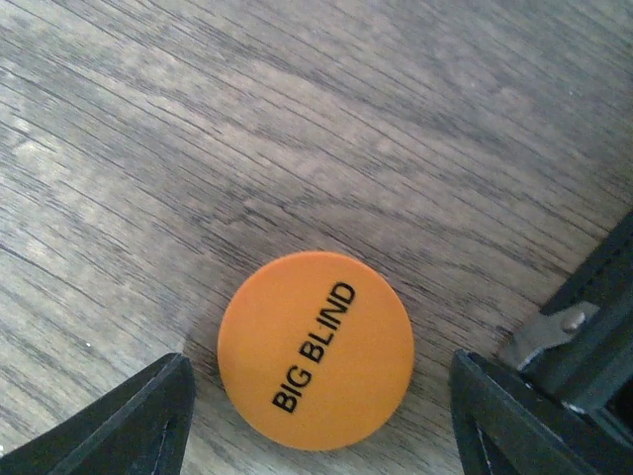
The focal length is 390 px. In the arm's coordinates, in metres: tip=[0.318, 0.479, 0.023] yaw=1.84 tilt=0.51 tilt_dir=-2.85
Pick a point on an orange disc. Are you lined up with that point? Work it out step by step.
Orange disc: at (315, 340)
Going straight down, the gripper lands at: (320, 376)
Gap right in the image ≈ -0.001 m
Gap up in the image ≈ 0.010 m
Image right, in the arm's axes = (cos(yaw), sin(yaw)) = (cos(1.84), sin(1.84)) = (-0.266, 0.964)
Image up, in the arm's axes = (-sin(yaw), cos(yaw)) = (-0.964, -0.266)
Move = gap right × image right + gap up × image up = -0.001 × (-0.266, 0.964) + 0.010 × (-0.964, -0.266) = (-0.009, -0.004) m
Target = tip + move = (0.318, 0.479) + (-0.009, -0.004) = (0.309, 0.475) m
Length of the move = √((-0.009)² + (-0.004)²) = 0.010 m
Lined up (within 0.02 m)? 0.010 < 0.02, so yes
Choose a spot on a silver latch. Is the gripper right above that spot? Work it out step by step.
Silver latch: at (544, 332)
Going straight down, the gripper lands at: (320, 376)
Gap right in the image ≈ 0.050 m
Gap up in the image ≈ 0.013 m
Image right, in the arm's axes = (cos(yaw), sin(yaw)) = (cos(1.84), sin(1.84)) = (-0.266, 0.964)
Image up, in the arm's axes = (-sin(yaw), cos(yaw)) = (-0.964, -0.266)
Move = gap right × image right + gap up × image up = 0.050 × (-0.266, 0.964) + 0.013 × (-0.964, -0.266) = (-0.026, 0.045) m
Target = tip + move = (0.318, 0.479) + (-0.026, 0.045) = (0.292, 0.524) m
Length of the move = √((-0.026)² + 0.045²) = 0.052 m
Lined up (within 0.02 m)? 0.052 ≥ 0.02, so no
